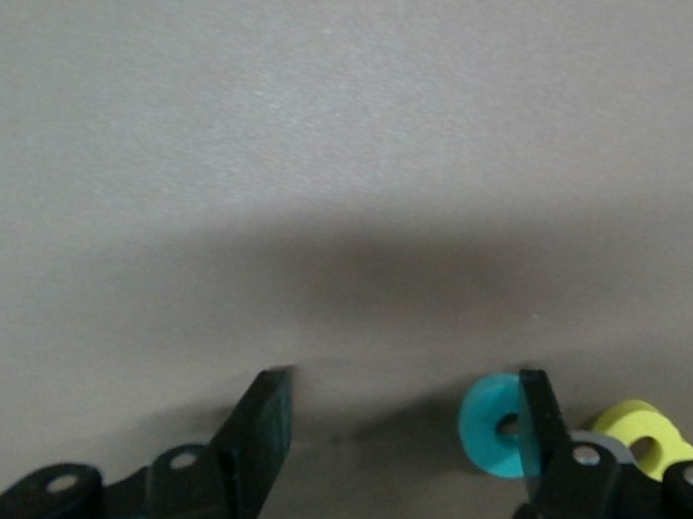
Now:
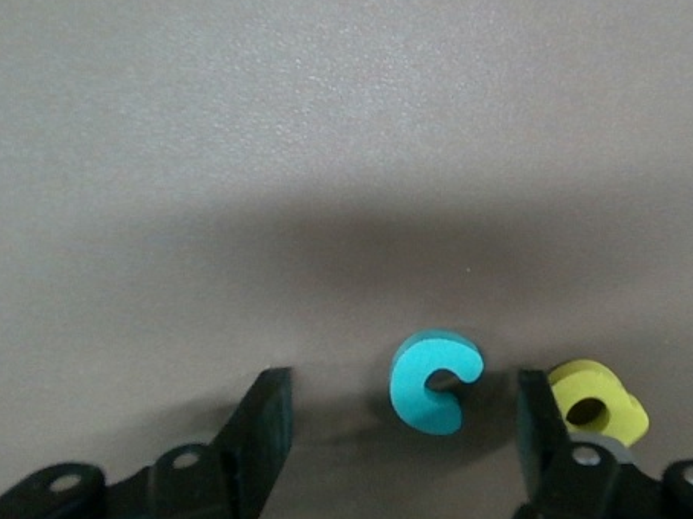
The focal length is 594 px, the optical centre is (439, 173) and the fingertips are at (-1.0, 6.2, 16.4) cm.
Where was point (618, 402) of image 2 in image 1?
[670, 439]
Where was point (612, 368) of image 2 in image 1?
[660, 408]
